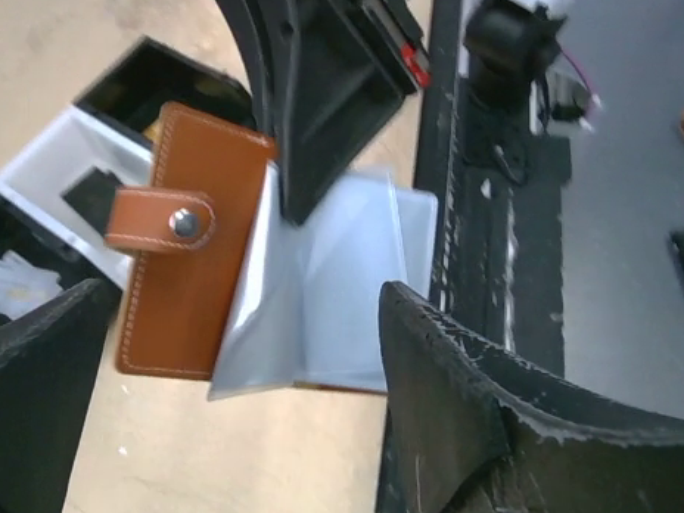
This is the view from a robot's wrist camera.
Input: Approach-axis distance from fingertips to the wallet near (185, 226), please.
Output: Roughly 47 mm
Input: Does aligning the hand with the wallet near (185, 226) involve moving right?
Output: No
